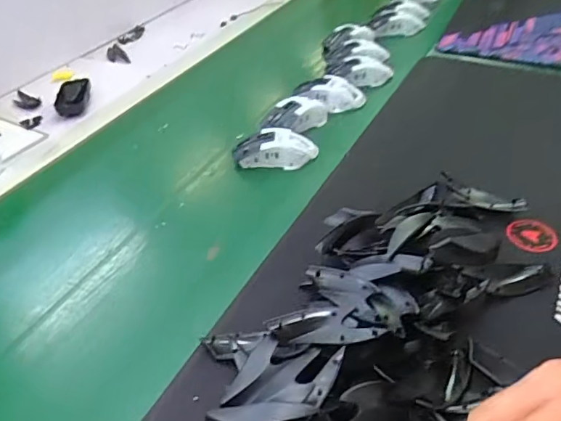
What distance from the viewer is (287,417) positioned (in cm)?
35.3

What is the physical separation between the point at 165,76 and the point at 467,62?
22.77 inches

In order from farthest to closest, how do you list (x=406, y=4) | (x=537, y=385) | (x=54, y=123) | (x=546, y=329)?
(x=406, y=4) → (x=54, y=123) → (x=546, y=329) → (x=537, y=385)

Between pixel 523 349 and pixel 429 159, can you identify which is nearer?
pixel 523 349

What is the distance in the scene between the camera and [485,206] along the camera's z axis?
577 mm

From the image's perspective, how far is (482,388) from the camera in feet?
1.318

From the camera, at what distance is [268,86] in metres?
1.450

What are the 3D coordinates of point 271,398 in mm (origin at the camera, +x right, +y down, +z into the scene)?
(-7, 141, 367)

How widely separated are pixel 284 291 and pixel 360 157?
280 mm

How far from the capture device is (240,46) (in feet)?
3.968

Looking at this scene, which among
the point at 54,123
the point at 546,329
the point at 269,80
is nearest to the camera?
the point at 546,329

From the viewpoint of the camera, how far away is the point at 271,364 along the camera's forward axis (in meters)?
0.399

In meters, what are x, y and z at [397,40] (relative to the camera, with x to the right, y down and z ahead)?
(0.255, -0.373, 1.086)

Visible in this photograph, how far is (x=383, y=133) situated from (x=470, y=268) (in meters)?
0.327

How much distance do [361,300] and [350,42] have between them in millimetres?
686

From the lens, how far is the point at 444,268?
1.592 ft

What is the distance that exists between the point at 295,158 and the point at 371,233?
206mm

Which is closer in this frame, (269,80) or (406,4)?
(406,4)

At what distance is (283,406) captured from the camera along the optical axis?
0.359 m

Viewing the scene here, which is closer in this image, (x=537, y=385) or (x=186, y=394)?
(x=537, y=385)

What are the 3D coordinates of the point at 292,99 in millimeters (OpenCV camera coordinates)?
(18, -175, 767)

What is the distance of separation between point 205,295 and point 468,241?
1.400 feet

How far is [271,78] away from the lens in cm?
143.7
